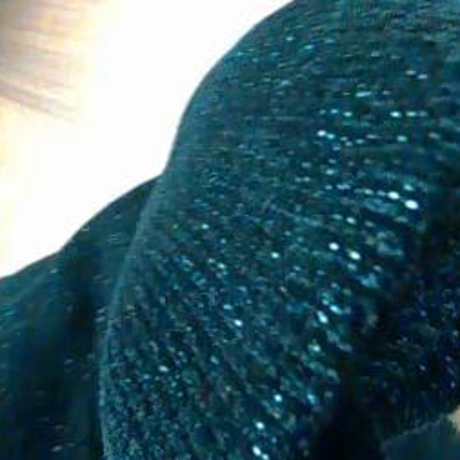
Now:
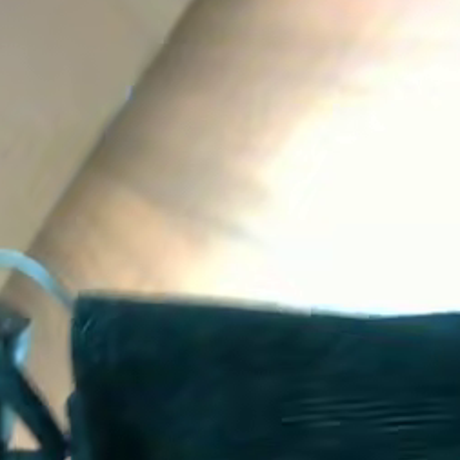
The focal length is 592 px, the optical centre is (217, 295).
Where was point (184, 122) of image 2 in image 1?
[54, 20]
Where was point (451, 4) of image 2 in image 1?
out of view
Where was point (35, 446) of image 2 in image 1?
moved
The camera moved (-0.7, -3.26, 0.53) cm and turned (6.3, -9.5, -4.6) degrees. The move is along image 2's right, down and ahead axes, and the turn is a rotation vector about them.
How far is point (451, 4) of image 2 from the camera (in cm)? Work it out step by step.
Match in image 1: out of view, so can't triangulate
Estimated depth ≈ 41.6 cm
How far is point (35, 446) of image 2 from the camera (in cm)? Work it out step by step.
Match in image 1: it moved, so can't triangulate
Estimated depth ≈ 25.4 cm
